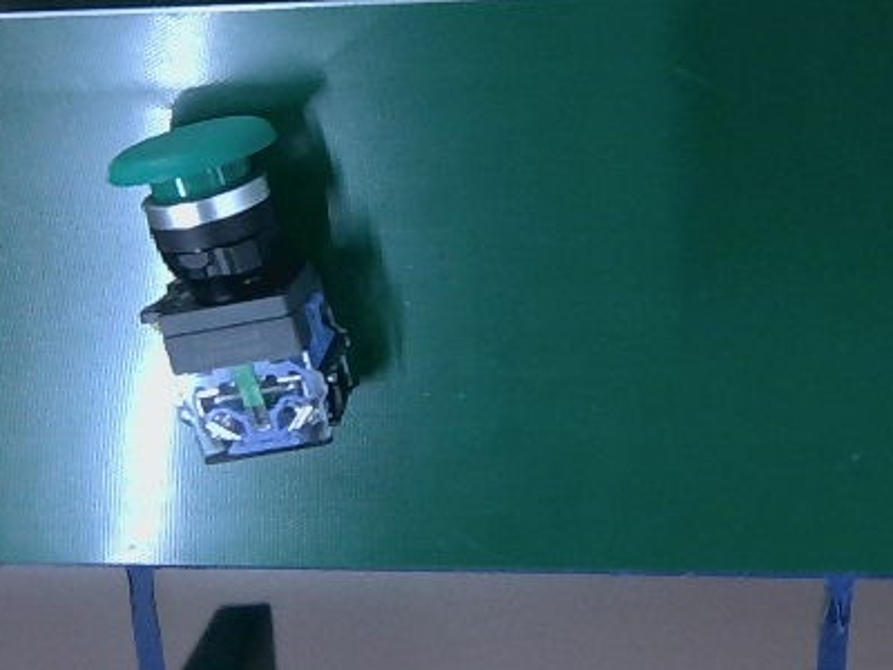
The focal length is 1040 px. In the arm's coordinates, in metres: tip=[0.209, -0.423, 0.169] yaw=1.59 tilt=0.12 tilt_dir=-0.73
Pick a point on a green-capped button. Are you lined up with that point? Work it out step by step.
Green-capped button: at (197, 159)
Spot straight below the gripper: (588, 394)
Error right in the picture ~ -0.085 m
Error up in the picture ~ 0.064 m
Picture right, in the arm's axes = (cos(yaw), sin(yaw)) = (cos(1.59), sin(1.59)) = (-0.019, 1.000)
Picture up, in the arm's axes = (-sin(yaw), cos(yaw)) = (-1.000, -0.019)
Move = error right * picture right + error up * picture up = -0.085 * (-0.019, 1.000) + 0.064 * (-1.000, -0.019) = (-0.062, -0.086) m
Target = tip + move = (0.209, -0.423) + (-0.062, -0.086) = (0.147, -0.509) m
Distance to move = sqrt((-0.062)**2 + (-0.086)**2) = 0.106 m
Lined up (within 0.02 m)? 0.106 >= 0.02, so no
